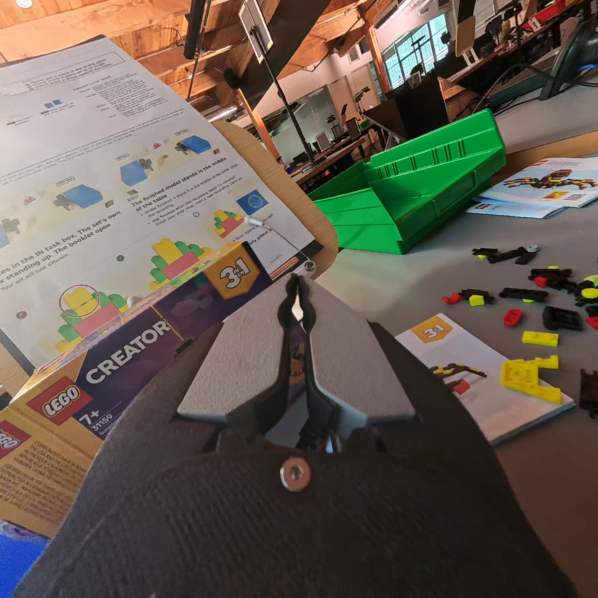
Estimate the distance from the camera to pixel (283, 31). I need it in centimeters. Tell me briefly. Close to 425.4 cm.
Tell me which of pixel (48, 268) and pixel (350, 213) sits nearer to the lens. Answer in a sentence. I'd say pixel (48, 268).
is the camera less than 10 cm away from pixel (495, 326)
Reply YES or NO. NO
How far does pixel (508, 41) lie from the point of view of this shot, in centimeters? Tell me briefly. 267.7 cm, roughly.
